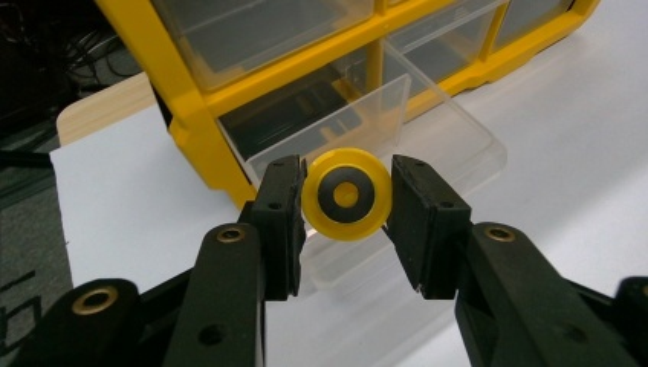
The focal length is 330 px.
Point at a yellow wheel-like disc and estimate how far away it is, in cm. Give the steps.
Position in the image: (347, 184)
Edges: (346, 149), (346, 239)
Size in pixels = 239 - 149 = 90 px
Real size ≈ 2.5 cm
Depth = focal length · real size / size in pixels = 330 · 2.5 / 90 = 9.2 cm
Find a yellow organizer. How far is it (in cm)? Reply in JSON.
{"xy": [222, 51], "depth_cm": 16.8}
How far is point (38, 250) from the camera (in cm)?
96.6
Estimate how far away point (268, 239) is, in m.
0.077
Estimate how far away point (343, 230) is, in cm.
9.3
